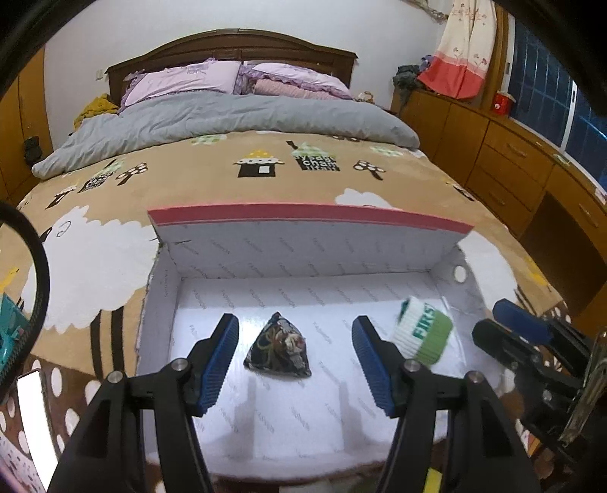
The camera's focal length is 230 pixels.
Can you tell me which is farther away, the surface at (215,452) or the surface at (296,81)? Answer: the surface at (296,81)
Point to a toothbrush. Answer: toothbrush not visible
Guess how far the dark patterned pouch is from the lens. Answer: 14.5 cm
